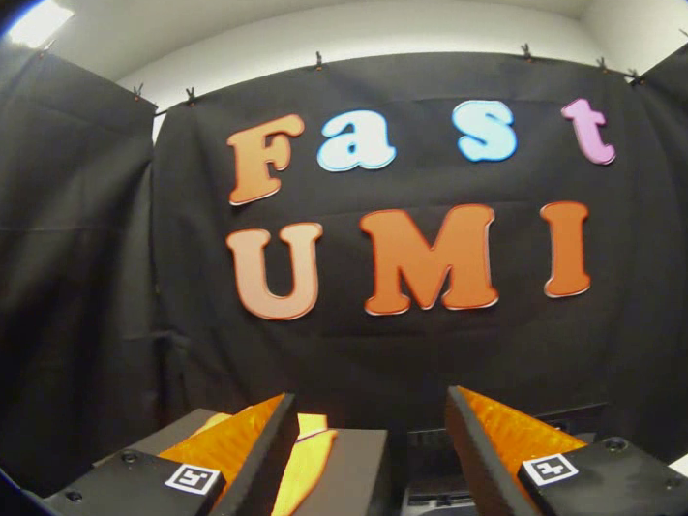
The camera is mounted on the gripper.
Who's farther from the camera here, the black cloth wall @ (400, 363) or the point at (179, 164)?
point at (179, 164)
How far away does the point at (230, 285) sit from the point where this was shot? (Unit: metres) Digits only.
0.956
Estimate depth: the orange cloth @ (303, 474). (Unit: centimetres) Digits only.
35.6
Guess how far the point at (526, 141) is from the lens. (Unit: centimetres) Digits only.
81.4
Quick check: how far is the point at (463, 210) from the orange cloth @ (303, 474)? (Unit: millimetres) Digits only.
821
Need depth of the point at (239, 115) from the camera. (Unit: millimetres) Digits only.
1004
